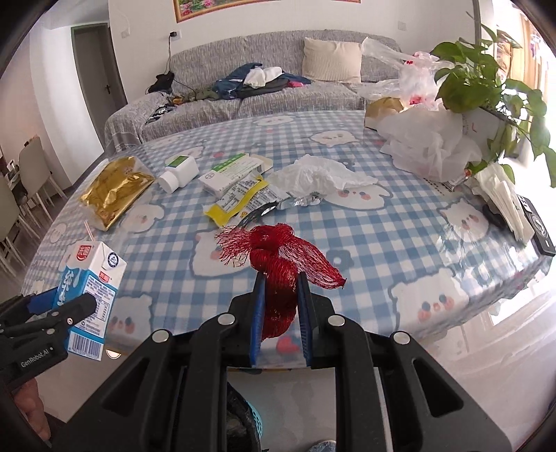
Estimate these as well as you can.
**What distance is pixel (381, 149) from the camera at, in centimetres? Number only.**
37.7

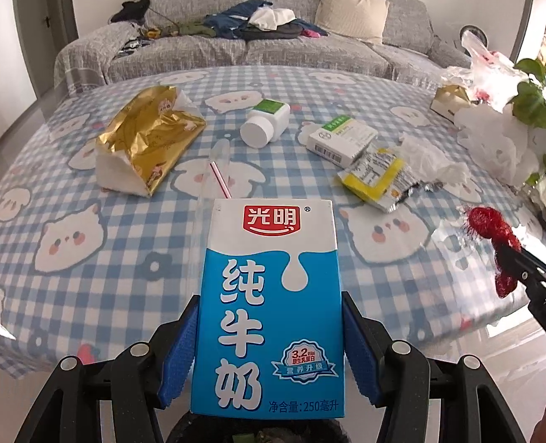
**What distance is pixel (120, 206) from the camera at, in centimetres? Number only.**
24.5

